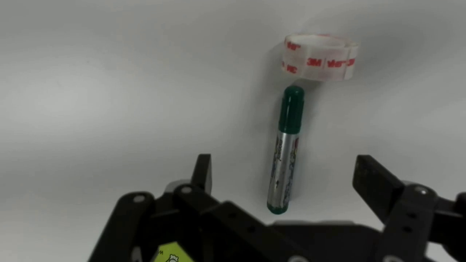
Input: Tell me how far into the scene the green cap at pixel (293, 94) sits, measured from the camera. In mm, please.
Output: 192 millimeters
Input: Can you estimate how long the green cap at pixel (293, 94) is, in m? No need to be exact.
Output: 0.04 meters
